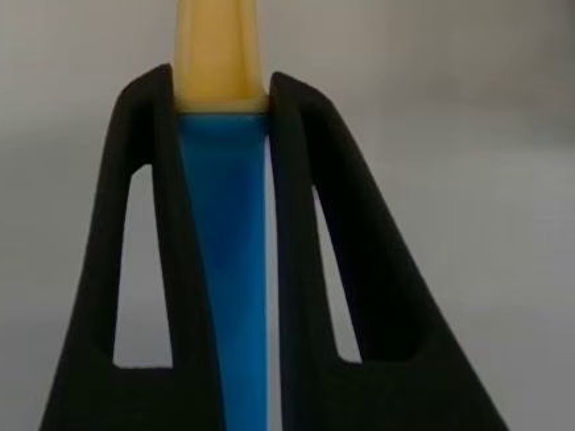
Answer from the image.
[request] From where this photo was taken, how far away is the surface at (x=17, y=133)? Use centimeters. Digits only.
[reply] 17.8
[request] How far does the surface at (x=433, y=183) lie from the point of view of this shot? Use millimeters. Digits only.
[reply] 194
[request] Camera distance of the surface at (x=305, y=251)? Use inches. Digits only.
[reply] 3.7
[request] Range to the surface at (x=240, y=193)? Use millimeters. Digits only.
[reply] 122
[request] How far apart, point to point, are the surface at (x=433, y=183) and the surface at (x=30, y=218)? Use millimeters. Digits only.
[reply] 89
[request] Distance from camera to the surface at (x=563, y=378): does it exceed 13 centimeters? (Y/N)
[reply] Y
